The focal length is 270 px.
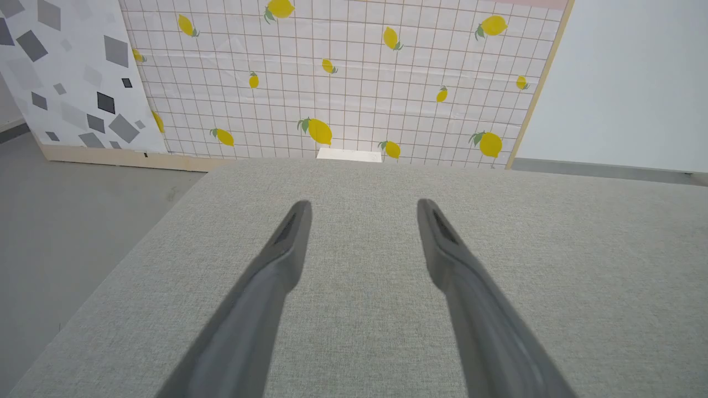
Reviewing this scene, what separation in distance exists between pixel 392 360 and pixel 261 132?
0.825 metres

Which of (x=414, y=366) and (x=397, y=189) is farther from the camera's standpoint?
(x=397, y=189)

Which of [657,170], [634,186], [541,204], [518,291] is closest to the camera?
[518,291]

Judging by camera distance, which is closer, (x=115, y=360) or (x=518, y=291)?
(x=115, y=360)

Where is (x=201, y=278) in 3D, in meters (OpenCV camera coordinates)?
(-0.133, 0.079, 0.238)

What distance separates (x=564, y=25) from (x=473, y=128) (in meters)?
0.337

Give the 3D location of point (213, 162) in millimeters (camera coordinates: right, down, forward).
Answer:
(-482, -94, 940)

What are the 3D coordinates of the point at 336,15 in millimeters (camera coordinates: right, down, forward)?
(-40, -448, 696)

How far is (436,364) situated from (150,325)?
0.212m

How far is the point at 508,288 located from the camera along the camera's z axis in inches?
8.89

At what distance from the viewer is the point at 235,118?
858 millimetres

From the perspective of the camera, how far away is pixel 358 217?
30.1cm

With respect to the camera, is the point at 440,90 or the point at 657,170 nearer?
the point at 440,90

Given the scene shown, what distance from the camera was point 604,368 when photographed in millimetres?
173

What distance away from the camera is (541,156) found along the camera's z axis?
105.5 cm

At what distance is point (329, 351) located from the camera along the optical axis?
0.188 m

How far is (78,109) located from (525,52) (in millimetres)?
1377

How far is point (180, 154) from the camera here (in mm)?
935

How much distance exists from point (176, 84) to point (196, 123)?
12.5 centimetres

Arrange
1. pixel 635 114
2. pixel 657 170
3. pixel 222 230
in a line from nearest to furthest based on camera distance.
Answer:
pixel 222 230 < pixel 635 114 < pixel 657 170

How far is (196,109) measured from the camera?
84.6 cm

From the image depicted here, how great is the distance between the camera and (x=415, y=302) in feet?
0.713

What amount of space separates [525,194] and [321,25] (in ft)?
2.110
